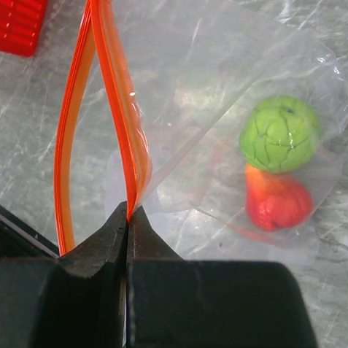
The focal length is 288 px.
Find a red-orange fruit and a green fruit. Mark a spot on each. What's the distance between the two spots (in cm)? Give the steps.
Red-orange fruit: at (277, 203), depth ≈ 27.7 cm
Green fruit: at (281, 133), depth ≈ 25.5 cm
Gap across the image ≈ 6.5 cm
Depth gap = 27.7 - 25.5 = 2.2 cm
Total distance = √(gap across the image² + depth gap²) = √(6.5² + 2.2²) = 6.9 cm
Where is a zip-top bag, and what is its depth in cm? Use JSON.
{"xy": [222, 95], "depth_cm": 34.0}
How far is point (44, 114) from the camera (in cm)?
48.1
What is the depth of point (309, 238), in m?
0.304
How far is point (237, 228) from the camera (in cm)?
33.9
